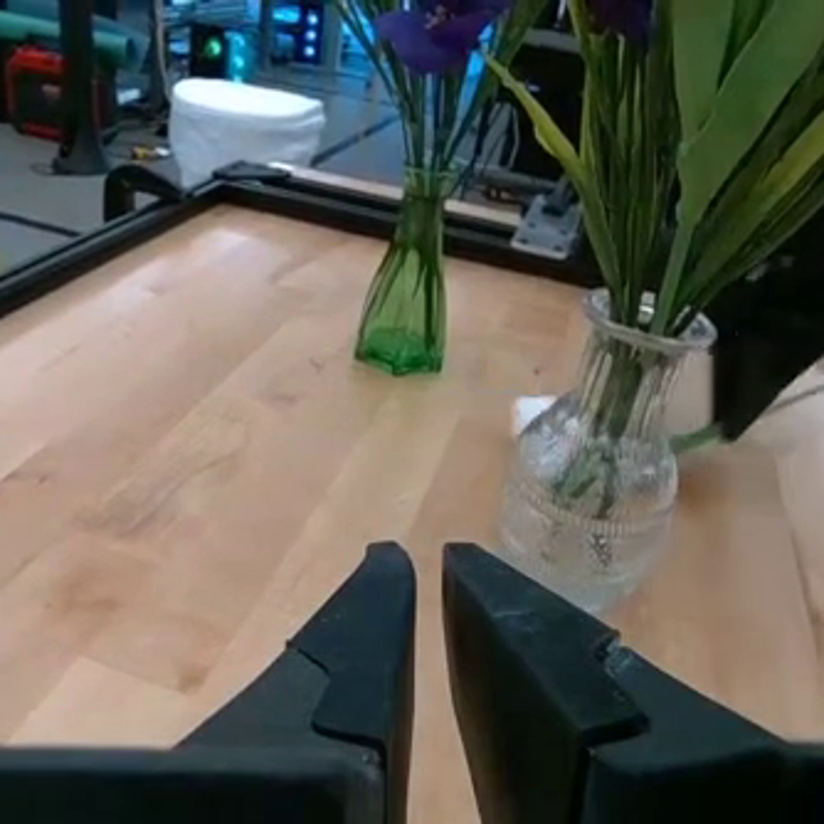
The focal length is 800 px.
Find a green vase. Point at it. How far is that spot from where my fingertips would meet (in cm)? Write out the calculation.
Where the fingertips would meet: at (424, 591), depth ≈ 11.0 cm
Green vase: at (400, 346), depth ≈ 52.2 cm
Ahead = object depth - fingertip depth = 52.2 - 11.0 = 41.2 cm
Right of the fingertips ≈ 2.3 cm
Down from the fingertips ≈ -8.8 cm
Straight-line distance = √(ahead² + right² + down²) = √(41.2² + 2.3² + (-8.8)²) = 42.2 cm
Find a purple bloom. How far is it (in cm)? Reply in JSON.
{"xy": [428, 53], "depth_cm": 18.7}
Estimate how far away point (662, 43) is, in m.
0.227
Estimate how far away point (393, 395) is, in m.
0.502
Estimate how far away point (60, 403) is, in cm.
44.6
